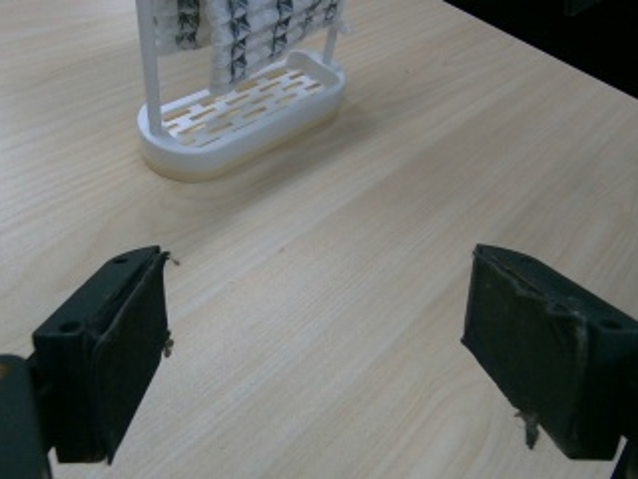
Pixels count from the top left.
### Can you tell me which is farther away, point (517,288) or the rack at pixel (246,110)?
the rack at pixel (246,110)

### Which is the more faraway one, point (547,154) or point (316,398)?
point (547,154)

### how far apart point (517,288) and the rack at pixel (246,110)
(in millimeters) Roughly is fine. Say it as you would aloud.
two hundred sixty-six millimetres

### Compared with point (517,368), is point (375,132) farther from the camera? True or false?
true

